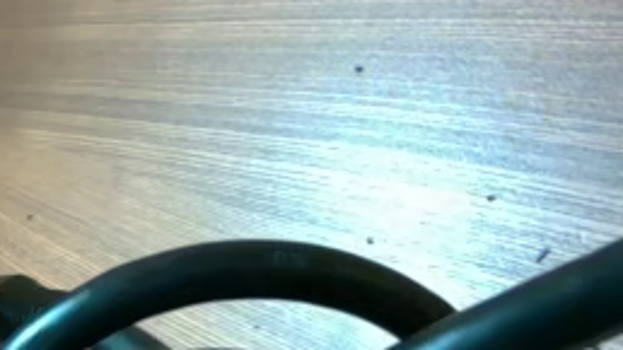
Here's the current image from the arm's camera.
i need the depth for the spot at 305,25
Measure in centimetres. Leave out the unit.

43.9

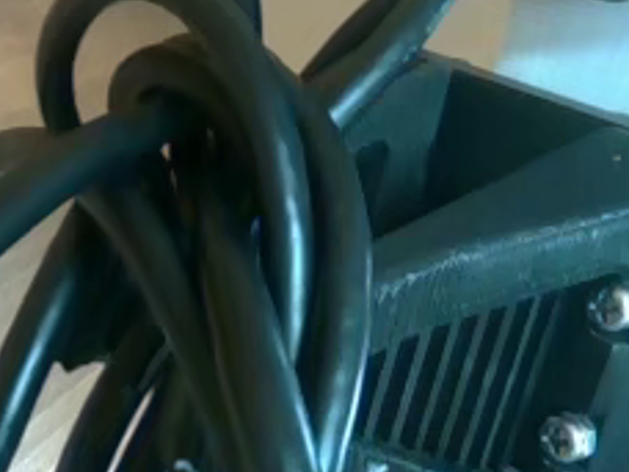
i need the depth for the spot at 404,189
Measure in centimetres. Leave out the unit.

13.5

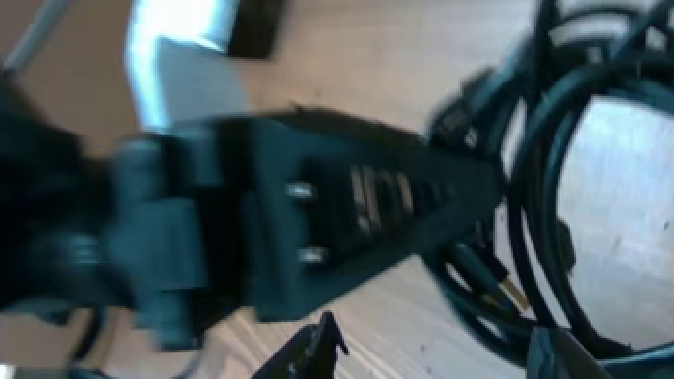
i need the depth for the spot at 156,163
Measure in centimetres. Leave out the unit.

19.1

